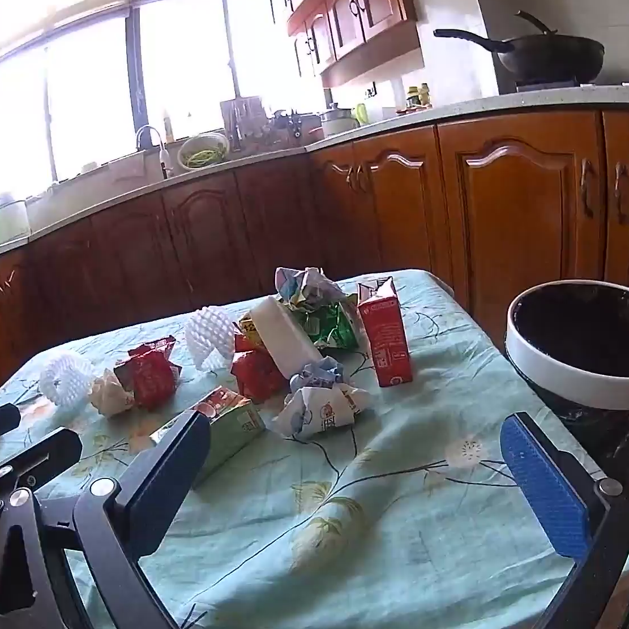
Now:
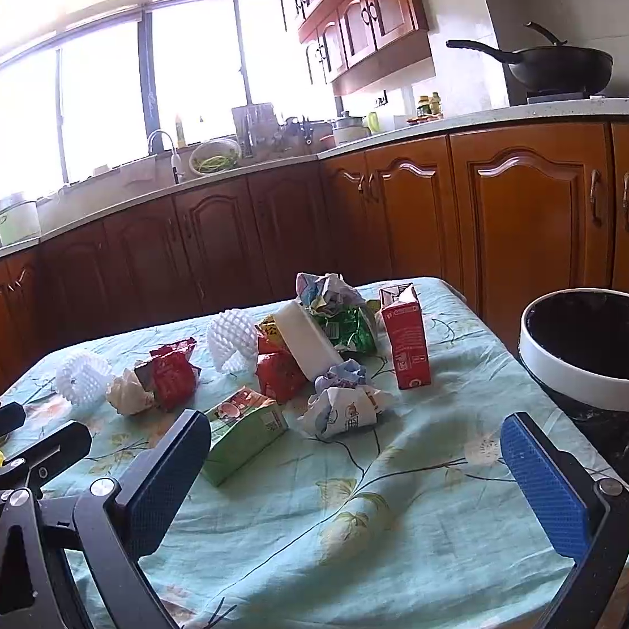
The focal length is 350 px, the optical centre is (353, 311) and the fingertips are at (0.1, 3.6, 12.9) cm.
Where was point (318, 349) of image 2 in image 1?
[295, 346]
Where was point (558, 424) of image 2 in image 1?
[545, 423]
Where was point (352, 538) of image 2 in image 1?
[325, 545]
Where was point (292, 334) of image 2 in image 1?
[269, 331]
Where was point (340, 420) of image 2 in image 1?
[315, 420]
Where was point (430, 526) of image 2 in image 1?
[407, 534]
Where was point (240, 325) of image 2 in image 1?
[217, 322]
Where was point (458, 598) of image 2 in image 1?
[434, 610]
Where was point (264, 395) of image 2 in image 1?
[240, 394]
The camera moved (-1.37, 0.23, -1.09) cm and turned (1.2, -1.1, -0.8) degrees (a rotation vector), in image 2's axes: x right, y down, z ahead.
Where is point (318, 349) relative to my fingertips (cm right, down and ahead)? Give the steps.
In image 1: (295, 346)
Lens distortion: small
Without the rotation = (295, 346) rotated by (-1.2, 1.1, 0.8) degrees = (301, 353)
Parallax in x = 301 - 318 = -17 px
Pixels from centre = 301 - 353 = -52 px
Depth = (focal length * move right - pixels from centre * move ahead) / parallax = (350 * (-1.37) - (-52) * (-1.09)) / (-17) = (-479.5 - 56.68) / (-17) = -536.18 / (-17) = 31.5 cm
Right of the camera = (x - centre x) * depth / focal length = (318 - 353) * 31.5 / 350 = -3.1 cm
Down from the camera = (y - centre y) * depth / focal length = (349 - 311) * 31.5 / 350 = 3.4 cm
From the fingertips = (right, down, depth) - fingertips = (-3.1, 3.4, 31.5) - (0.1, 3.6, 12.9) = (-3.2, -0.2, 18.6) cm
Between the fingers? no
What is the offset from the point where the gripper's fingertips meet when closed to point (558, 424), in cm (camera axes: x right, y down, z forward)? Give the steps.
In image 1: (545, 423)
Lens distortion: too large to triangulate
Depth: about 22.3 cm
Right of the camera: about 15.7 cm
Down from the camera: about 8.6 cm
From the fingertips = (right, down, depth) - fingertips = (15.7, 8.6, 22.3) - (0.1, 3.6, 12.9) = (15.6, 5.0, 9.4) cm
Between the fingers? no
